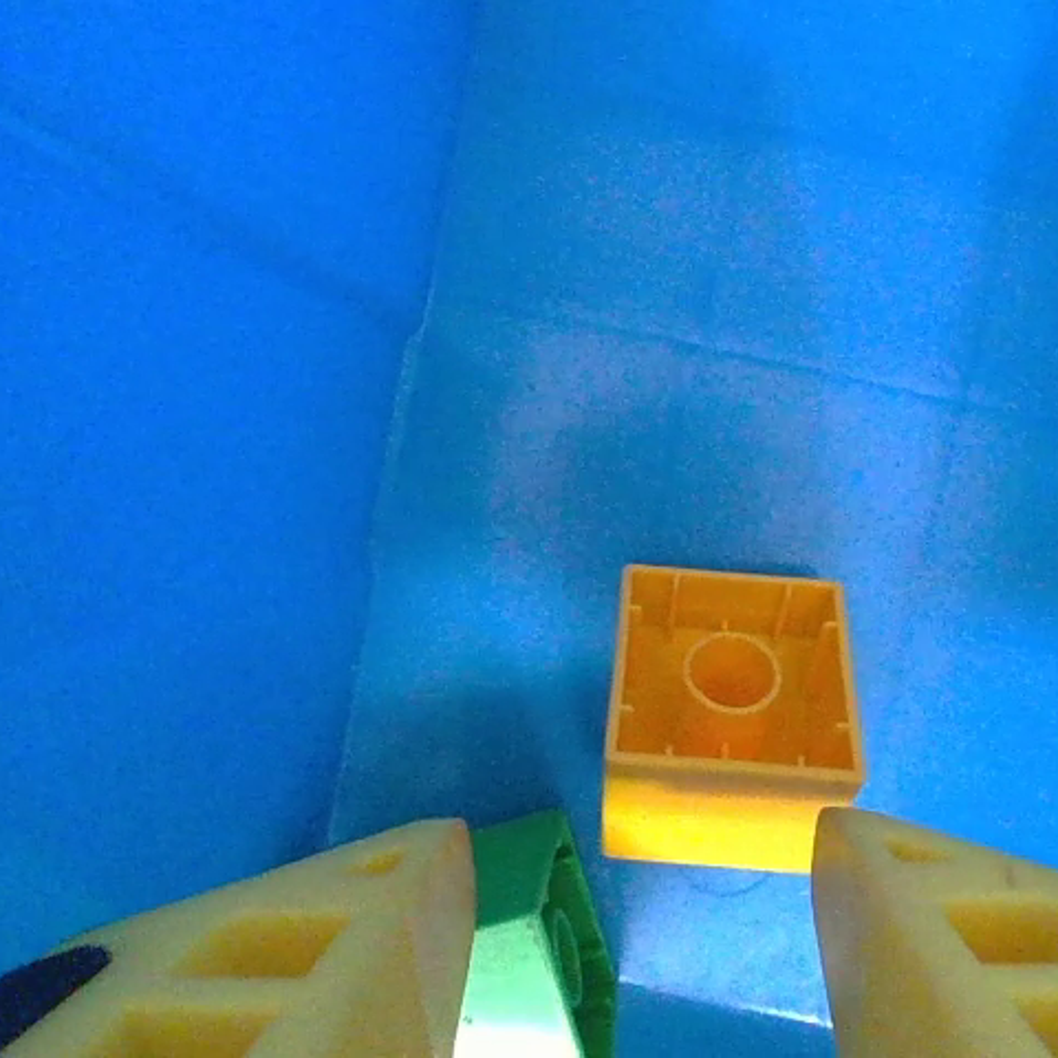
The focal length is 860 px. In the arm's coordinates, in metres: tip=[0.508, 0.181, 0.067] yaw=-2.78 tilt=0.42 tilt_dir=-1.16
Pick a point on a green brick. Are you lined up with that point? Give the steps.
Green brick: pixel (541, 937)
Where the gripper would land: (647, 803)
Gap right in the picture ≈ -0.013 m
Gap up in the picture ≈ -0.014 m
Picture right, in the arm's axes = (cos(yaw), sin(yaw)) = (cos(-2.78), sin(-2.78)) = (-0.935, -0.354)
Picture up, in the arm's axes = (-sin(yaw), cos(yaw)) = (0.354, -0.935)
Move = gap right × picture right + gap up × picture up = -0.013 × (-0.935, -0.354) + (-0.014) × (0.354, -0.935) = (0.007, 0.018) m
New position = tip + move = (0.508, 0.181) + (0.007, 0.018) = (0.515, 0.199) m
Length of the move = √(0.007² + 0.018²) = 0.019 m
Lined up (within 0.02 m)? 0.019 < 0.02, so yes
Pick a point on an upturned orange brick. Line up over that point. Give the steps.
Upturned orange brick: pixel (728, 717)
Where the gripper would land: (647, 803)
Gap right in the picture ≈ 0.011 m
Gap up in the picture ≈ 0.010 m
Picture right, in the arm's axes = (cos(yaw), sin(yaw)) = (cos(-2.78), sin(-2.78)) = (-0.935, -0.354)
Picture up, in the arm's axes = (-sin(yaw), cos(yaw)) = (0.354, -0.935)
Move = gap right × picture right + gap up × picture up = 0.011 × (-0.935, -0.354) + 0.010 × (0.354, -0.935) = (-0.007, -0.013) m
New position = tip + move = (0.508, 0.181) + (-0.007, -0.013) = (0.501, 0.168) m
Length of the move = √((-0.007)² + (-0.013)²) = 0.015 m
Lined up before the move (within 0.02 m)? 0.015 < 0.02, so yes
